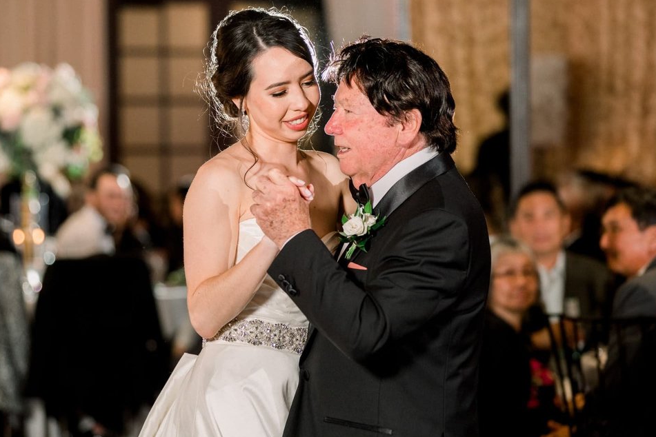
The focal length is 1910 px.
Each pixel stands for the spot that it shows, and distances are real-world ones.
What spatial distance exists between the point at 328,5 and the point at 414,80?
1216 cm

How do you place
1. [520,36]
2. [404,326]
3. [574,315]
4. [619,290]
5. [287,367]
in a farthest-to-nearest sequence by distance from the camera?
1. [520,36]
2. [574,315]
3. [619,290]
4. [287,367]
5. [404,326]

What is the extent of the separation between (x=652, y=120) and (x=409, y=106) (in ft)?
31.8

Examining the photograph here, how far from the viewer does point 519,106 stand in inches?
470

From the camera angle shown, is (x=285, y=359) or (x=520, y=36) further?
(x=520, y=36)

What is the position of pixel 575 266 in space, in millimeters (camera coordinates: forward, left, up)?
(9042, -1176, -228)

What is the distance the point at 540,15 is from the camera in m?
13.1

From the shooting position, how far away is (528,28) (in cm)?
1192

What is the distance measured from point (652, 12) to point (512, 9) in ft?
4.28

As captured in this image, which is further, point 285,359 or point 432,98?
point 285,359

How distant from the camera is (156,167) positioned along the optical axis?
17523mm

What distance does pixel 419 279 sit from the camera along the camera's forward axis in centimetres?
328

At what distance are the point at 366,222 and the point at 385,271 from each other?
0.20 m

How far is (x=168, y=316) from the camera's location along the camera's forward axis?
1100 centimetres

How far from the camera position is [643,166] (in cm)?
1295

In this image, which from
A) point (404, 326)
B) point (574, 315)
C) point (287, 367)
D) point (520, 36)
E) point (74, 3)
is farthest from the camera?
point (74, 3)

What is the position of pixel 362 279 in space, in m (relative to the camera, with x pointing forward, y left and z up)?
(3.47, -0.06, -0.11)

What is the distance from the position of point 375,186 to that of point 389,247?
0.25 metres

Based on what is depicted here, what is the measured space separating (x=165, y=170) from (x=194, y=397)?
1350 centimetres

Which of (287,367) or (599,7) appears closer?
(287,367)

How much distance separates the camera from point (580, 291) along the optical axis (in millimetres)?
8957

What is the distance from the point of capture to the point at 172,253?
42.8 ft

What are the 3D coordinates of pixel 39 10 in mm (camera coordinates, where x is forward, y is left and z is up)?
(16720, 2530, 1825)
